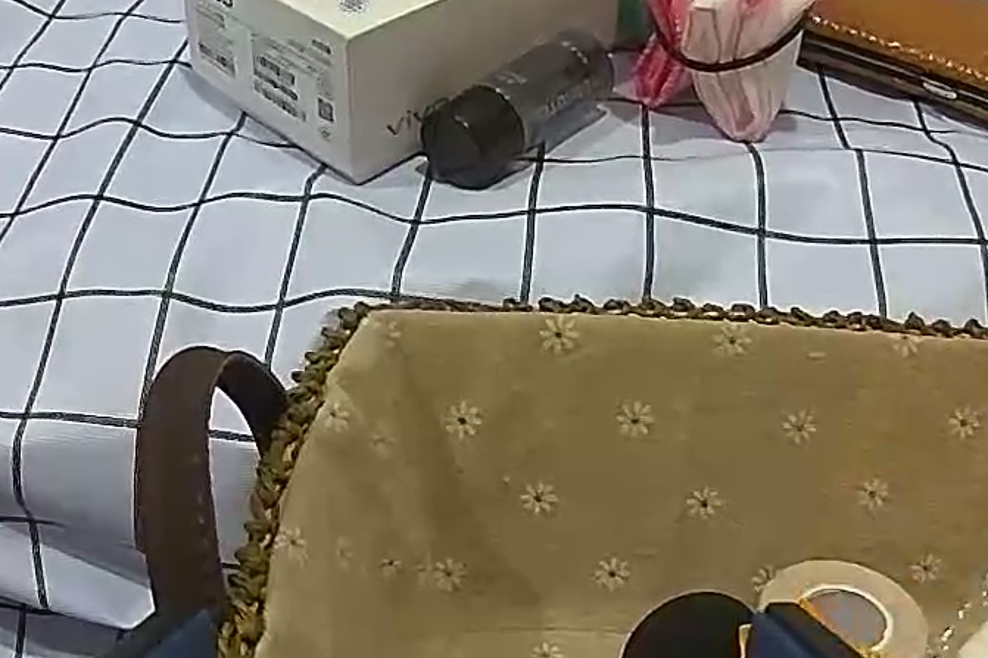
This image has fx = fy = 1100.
Which direction, right or left, gets the black cylinder over to the brown leather case seen at (972, 53)?
Right
Does the black cylinder come in wider than 2 centimetres? Write 1 for yes and 0 for no.
1
